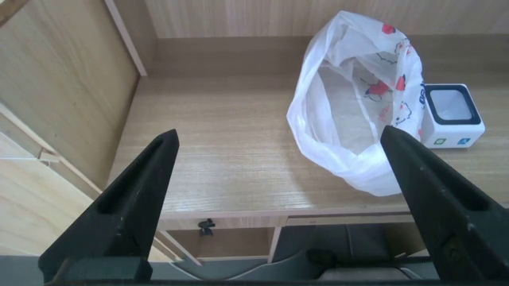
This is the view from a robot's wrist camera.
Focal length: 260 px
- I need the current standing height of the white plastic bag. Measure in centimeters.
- approximately 13.6 centimeters
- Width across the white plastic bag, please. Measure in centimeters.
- approximately 21.8 centimeters
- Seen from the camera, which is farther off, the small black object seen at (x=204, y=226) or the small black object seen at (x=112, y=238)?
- the small black object seen at (x=204, y=226)
